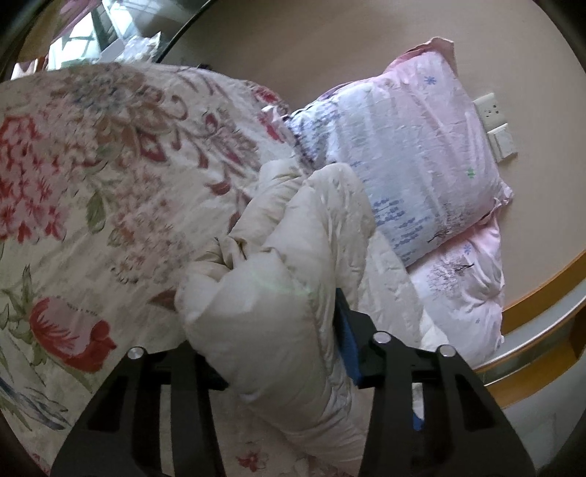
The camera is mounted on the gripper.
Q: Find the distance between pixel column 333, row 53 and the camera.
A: 40.4 centimetres
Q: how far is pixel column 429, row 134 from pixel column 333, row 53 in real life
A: 30.8 centimetres
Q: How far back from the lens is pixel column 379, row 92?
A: 32.0 centimetres
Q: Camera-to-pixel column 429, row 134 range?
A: 32.8 centimetres
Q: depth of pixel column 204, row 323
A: 6.8 centimetres
